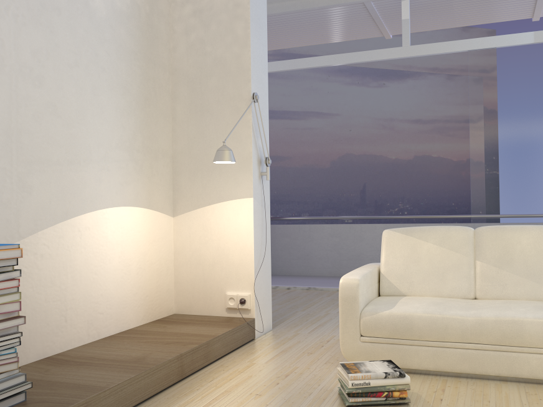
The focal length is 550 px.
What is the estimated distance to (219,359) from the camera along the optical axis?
12.1 ft

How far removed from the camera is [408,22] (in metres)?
6.35

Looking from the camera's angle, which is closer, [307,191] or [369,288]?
[369,288]

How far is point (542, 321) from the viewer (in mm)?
2991

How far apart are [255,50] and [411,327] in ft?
7.98

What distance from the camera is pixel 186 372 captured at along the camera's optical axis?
3.28 m

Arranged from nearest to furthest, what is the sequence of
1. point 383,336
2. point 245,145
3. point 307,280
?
point 383,336 < point 245,145 < point 307,280

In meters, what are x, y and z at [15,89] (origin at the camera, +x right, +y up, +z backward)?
(-1.39, 0.62, -3.05)

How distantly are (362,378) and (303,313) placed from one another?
2.51 meters

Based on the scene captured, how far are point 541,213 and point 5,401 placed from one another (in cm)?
536

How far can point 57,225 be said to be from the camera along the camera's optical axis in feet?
10.9

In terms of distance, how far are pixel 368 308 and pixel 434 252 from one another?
0.72 m

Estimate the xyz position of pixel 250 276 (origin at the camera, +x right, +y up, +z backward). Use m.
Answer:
(-0.16, -0.56, -4.25)

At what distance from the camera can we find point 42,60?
3233 mm

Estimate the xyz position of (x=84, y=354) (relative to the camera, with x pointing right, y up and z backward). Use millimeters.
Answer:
(-1094, -884, -3265)

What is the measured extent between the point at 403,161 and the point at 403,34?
5860 millimetres

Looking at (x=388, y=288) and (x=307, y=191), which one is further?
(x=307, y=191)

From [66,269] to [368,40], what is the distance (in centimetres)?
1030

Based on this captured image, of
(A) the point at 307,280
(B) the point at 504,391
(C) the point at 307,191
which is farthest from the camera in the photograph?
(C) the point at 307,191

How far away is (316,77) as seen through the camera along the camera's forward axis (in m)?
11.4

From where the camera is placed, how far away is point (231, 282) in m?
4.32

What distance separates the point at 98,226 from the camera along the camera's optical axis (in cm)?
366

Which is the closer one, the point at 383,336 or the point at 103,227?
the point at 383,336
